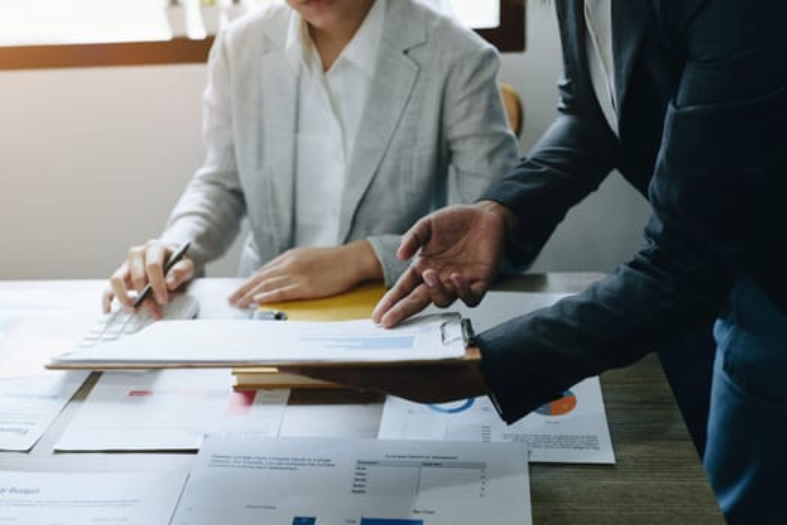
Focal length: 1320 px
Seen from the camera, the clipboard lies at a depth of 105 centimetres.
The nearer to the camera, of point (296, 189) and the graph printout near (540, 428), is the graph printout near (540, 428).
The distance between the lens and point (772, 20) is 96 centimetres.
A straight line from the graph printout near (540, 428) to the clipboard near (278, 345) would be 24 centimetres long.
Relative to the camera, point (454, 257) sits at a depth of 127 centimetres.
The image puts point (315, 197) at a depth of 154 centimetres.
The 3D distance between point (454, 257) and point (296, 189) comes to 33 centimetres.
